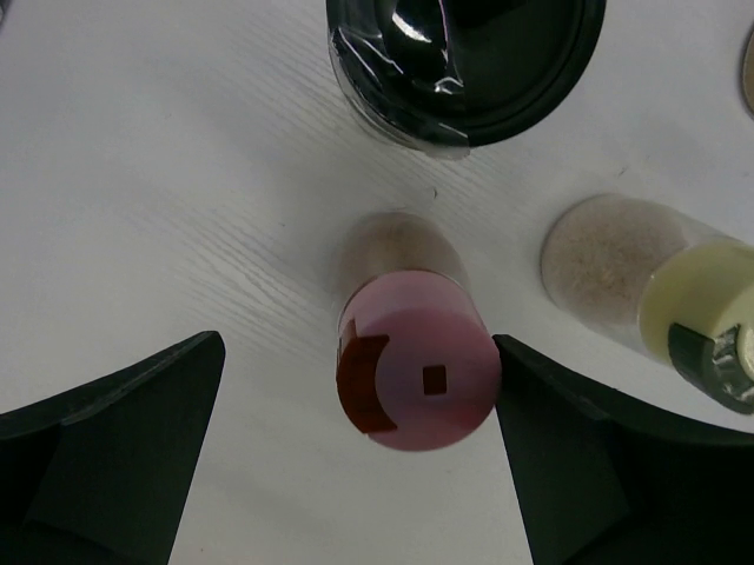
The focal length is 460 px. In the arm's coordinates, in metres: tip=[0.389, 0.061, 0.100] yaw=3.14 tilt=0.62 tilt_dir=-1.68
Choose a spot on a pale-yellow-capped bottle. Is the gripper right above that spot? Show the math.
Pale-yellow-capped bottle: at (695, 299)
Going straight down, the gripper lands at: (355, 342)
Offset right in the picture ≈ 0.099 m
Offset up in the picture ≈ 0.017 m
Picture right, in the arm's axes = (cos(yaw), sin(yaw)) = (cos(3.14), sin(3.14)) = (-1.000, 0.002)
Picture up, in the arm's axes = (-sin(yaw), cos(yaw)) = (-0.002, -1.000)
Move = offset right × picture right + offset up × picture up = 0.099 × (-1.000, 0.002) + 0.017 × (-0.002, -1.000) = (-0.099, -0.017) m
Goal = tip + move = (0.389, 0.061) + (-0.099, -0.017) = (0.290, 0.044) m
Distance to move = √((-0.099)² + (-0.017)²) = 0.100 m
Lined up (within 0.02 m)? 0.100 ≥ 0.02, so no
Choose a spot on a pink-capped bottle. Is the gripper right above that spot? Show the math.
Pink-capped bottle: at (417, 376)
Going straight down, the gripper lands at: (355, 342)
Offset right in the picture ≈ 0.016 m
Offset up in the picture ≈ -0.001 m
Picture right, in the arm's axes = (cos(yaw), sin(yaw)) = (cos(3.14), sin(3.14)) = (-1.000, 0.002)
Picture up, in the arm's axes = (-sin(yaw), cos(yaw)) = (-0.002, -1.000)
Move = offset right × picture right + offset up × picture up = 0.016 × (-1.000, 0.002) + (-0.001) × (-0.002, -1.000) = (-0.016, 0.001) m
Goal = tip + move = (0.389, 0.061) + (-0.016, 0.001) = (0.373, 0.062) m
Distance to move = √((-0.016)² + 0.001²) = 0.016 m
Lined up (within 0.02 m)? 0.016 < 0.02, so yes
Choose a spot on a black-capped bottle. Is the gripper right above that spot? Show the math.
Black-capped bottle: at (470, 59)
Going straight down, the gripper lands at: (355, 342)
Offset right in the picture ≈ 0.024 m
Offset up in the picture ≈ 0.077 m
Picture right, in the arm's axes = (cos(yaw), sin(yaw)) = (cos(3.14), sin(3.14)) = (-1.000, 0.002)
Picture up, in the arm's axes = (-sin(yaw), cos(yaw)) = (-0.002, -1.000)
Move = offset right × picture right + offset up × picture up = 0.024 × (-1.000, 0.002) + 0.077 × (-0.002, -1.000) = (-0.024, -0.077) m
Goal = tip + move = (0.389, 0.061) + (-0.024, -0.077) = (0.365, -0.016) m
Distance to move = √((-0.024)² + (-0.077)²) = 0.081 m
Lined up (within 0.02 m)? 0.081 ≥ 0.02, so no
